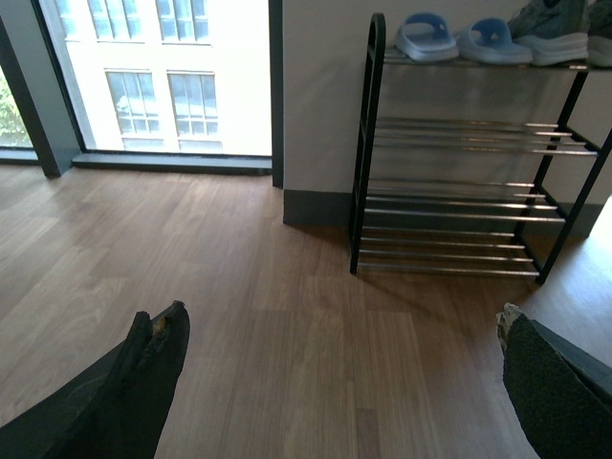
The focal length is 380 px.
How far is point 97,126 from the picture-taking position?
4.653 feet

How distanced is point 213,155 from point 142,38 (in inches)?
17.37

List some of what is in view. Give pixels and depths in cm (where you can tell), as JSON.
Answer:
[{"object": "sneaker", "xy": [555, 30], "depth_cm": 64.0}, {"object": "slides", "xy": [489, 54], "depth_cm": 65.5}, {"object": "rack", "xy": [458, 182]}]

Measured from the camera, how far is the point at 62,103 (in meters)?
1.33

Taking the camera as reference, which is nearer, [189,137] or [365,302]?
[365,302]

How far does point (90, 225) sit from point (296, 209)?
605 mm

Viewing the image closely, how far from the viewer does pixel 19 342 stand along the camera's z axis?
0.74m

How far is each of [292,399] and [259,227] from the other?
21.63 inches

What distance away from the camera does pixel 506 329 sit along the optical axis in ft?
0.31

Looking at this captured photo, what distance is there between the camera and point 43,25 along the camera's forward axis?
3.954ft

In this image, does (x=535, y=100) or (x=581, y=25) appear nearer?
(x=581, y=25)

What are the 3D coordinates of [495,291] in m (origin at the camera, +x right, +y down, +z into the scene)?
(0.430, 0.127, 0.858)

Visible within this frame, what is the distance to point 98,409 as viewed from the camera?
0.06 meters

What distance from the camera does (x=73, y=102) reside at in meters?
1.34

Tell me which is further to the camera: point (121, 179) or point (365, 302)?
point (121, 179)

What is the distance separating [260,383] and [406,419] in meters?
0.25

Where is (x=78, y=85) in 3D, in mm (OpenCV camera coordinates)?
(-805, -531, 1343)

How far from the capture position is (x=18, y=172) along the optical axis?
139.8 cm
